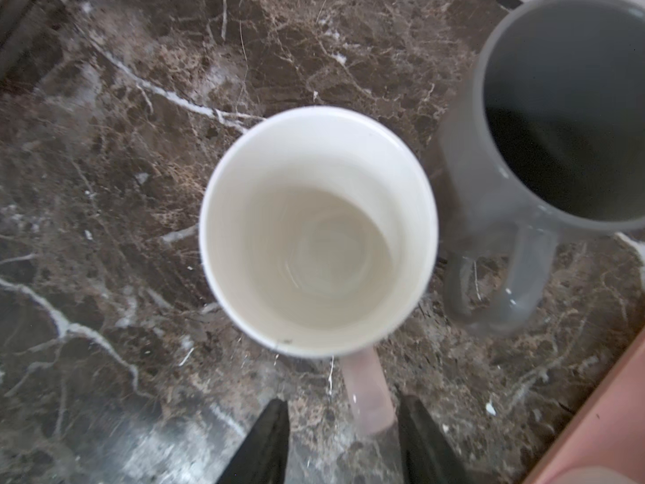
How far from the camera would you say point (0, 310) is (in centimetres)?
21.0

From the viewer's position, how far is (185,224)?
21.2 centimetres

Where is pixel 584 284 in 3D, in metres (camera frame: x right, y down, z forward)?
(0.180, 0.027, 0.190)

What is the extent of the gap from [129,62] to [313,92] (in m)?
0.139

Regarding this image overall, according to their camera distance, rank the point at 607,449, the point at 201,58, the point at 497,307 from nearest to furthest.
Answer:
the point at 497,307
the point at 607,449
the point at 201,58

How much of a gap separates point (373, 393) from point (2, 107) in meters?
0.312

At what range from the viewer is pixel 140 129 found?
225mm

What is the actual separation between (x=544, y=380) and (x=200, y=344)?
0.224 meters

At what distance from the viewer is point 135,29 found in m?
0.237

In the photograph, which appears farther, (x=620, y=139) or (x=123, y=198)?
(x=123, y=198)

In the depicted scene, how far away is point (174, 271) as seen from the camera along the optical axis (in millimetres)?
207

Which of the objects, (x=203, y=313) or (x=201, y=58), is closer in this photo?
(x=203, y=313)

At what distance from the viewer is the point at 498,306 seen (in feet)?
0.339

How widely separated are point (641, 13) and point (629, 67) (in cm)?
1.6

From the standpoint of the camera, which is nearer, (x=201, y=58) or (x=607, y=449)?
(x=607, y=449)

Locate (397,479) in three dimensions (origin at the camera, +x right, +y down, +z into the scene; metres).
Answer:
(0.047, 0.137, 0.179)

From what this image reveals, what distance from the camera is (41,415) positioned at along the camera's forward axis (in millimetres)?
198

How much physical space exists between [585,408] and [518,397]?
0.119 ft

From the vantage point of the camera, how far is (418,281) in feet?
0.321

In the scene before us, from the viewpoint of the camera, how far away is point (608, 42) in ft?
0.334

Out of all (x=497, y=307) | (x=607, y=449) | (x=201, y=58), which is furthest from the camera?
(x=201, y=58)

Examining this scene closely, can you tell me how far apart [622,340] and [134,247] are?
0.333 meters

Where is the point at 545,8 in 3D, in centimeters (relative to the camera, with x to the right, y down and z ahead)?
(7.8, -7.6, 9.9)
